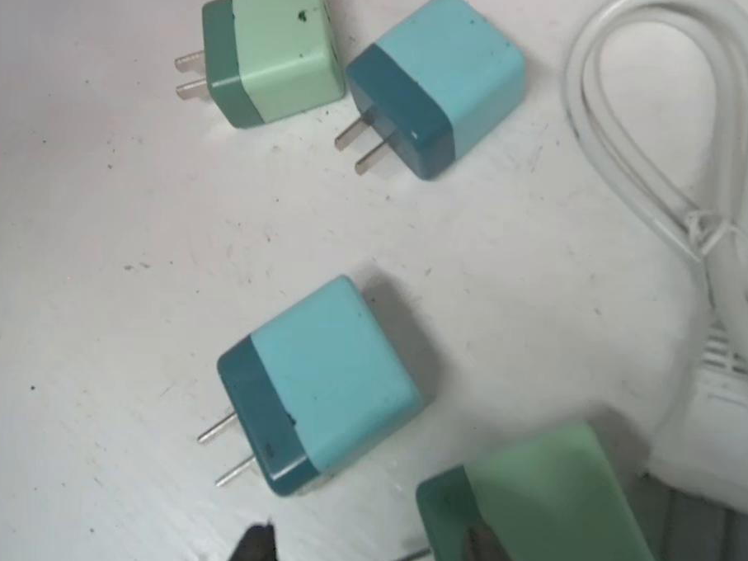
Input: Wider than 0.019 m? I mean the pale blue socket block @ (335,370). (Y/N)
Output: Y
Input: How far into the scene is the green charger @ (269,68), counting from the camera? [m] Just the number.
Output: 0.189
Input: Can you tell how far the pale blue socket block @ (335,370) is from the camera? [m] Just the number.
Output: 0.148
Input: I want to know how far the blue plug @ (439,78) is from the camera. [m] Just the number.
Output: 0.171
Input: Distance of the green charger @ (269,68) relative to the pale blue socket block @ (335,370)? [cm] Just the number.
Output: 9.9
